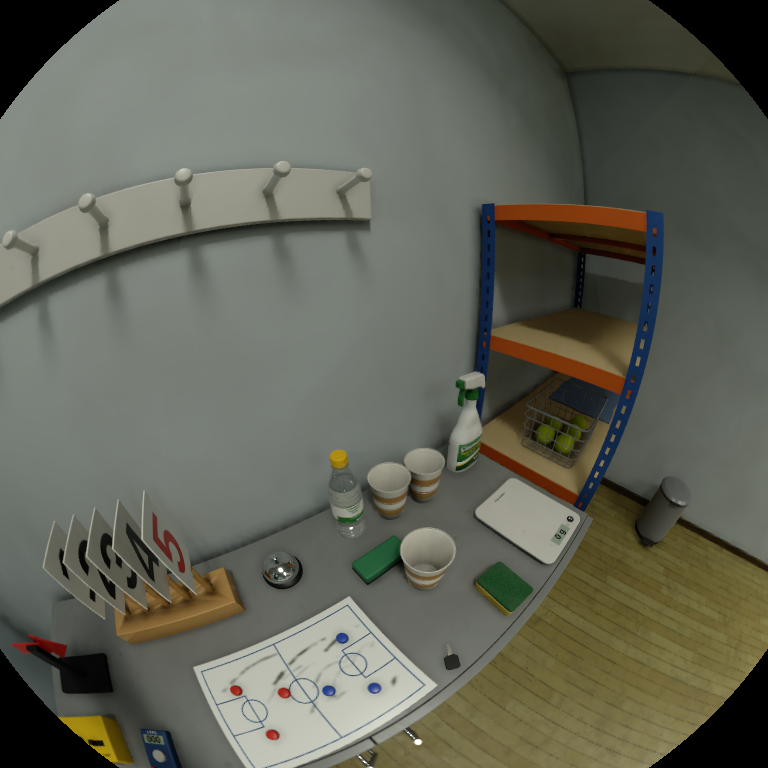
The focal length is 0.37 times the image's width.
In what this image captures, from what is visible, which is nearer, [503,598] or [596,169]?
[503,598]

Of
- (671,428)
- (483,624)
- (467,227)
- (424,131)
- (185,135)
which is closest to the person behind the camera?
(185,135)

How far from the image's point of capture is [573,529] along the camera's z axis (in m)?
0.465

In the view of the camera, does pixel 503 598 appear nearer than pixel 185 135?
No

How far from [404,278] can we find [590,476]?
66.3 centimetres

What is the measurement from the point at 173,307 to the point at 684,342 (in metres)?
2.032

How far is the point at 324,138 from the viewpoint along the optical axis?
346mm

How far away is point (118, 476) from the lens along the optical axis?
1.019ft

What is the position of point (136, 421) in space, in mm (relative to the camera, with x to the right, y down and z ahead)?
(-391, 59, 321)

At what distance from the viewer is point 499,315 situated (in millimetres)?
820

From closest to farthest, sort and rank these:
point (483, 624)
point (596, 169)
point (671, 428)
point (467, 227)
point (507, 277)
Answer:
point (483, 624) → point (467, 227) → point (507, 277) → point (596, 169) → point (671, 428)

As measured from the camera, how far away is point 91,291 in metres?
0.223

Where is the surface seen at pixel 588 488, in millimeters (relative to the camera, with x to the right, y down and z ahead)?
(534, 273, 563)

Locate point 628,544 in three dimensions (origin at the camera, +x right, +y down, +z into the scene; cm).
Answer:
(144.4, 94.8, 101.4)

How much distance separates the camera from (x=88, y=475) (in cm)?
26.9

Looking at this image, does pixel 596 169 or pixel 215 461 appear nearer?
pixel 215 461

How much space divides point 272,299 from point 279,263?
59mm

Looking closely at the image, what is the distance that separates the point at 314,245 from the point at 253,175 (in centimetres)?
15.9

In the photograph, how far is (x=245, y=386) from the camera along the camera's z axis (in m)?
0.429

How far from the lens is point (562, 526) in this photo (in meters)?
0.479

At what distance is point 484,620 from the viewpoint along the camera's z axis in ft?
1.125

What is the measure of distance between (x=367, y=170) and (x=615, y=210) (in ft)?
1.597

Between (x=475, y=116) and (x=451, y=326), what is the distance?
0.632 meters
